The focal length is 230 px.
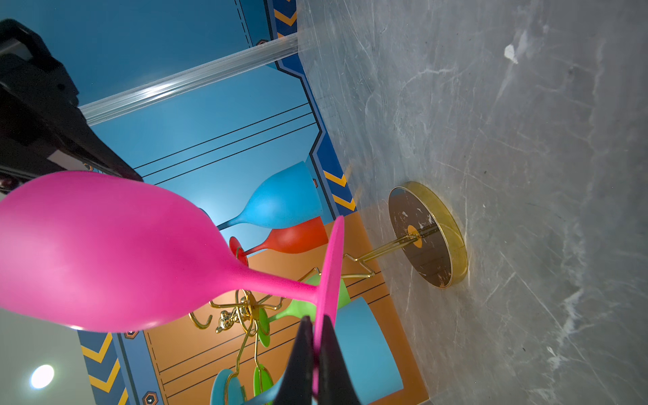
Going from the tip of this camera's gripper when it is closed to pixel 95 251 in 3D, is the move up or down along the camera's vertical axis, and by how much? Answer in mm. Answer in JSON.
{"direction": "up", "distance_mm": 29}

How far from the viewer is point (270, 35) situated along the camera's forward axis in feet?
2.48

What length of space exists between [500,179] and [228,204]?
72.0 cm

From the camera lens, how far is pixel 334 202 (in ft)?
2.54

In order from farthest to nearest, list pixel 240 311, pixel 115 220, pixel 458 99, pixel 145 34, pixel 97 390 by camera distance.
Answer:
pixel 97 390 → pixel 145 34 → pixel 240 311 → pixel 458 99 → pixel 115 220

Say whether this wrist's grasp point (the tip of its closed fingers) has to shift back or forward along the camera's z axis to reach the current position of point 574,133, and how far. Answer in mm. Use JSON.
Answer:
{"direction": "forward", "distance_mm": 48}

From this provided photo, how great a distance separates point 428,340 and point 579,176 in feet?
1.62

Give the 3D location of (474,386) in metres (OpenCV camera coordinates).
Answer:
(0.266, 0.293, 0.380)

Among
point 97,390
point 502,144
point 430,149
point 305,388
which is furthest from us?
point 97,390

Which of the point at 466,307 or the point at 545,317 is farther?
the point at 466,307

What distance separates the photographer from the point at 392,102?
0.32 meters

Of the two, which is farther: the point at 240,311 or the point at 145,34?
the point at 145,34

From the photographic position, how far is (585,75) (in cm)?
12.8

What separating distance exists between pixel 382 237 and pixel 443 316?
215 mm

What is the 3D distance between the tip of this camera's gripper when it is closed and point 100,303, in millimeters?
97

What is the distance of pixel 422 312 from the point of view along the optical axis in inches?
19.35

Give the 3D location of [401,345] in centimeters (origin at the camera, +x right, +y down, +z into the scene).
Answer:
(27.5, 44.3, 73.4)

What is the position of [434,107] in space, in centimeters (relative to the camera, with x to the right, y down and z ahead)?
(12.9, -9.3, 24.8)

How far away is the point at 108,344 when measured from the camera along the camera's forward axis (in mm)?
686

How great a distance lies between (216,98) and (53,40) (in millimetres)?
374

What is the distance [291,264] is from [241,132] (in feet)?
1.49

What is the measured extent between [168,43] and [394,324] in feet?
3.43

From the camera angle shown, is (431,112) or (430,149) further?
(430,149)

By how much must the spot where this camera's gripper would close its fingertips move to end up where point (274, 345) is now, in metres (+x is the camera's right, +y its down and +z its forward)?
(-0.131, 0.380, 0.622)

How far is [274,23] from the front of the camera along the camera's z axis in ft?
2.35

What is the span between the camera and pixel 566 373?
20.5 centimetres

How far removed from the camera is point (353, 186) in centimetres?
67.9
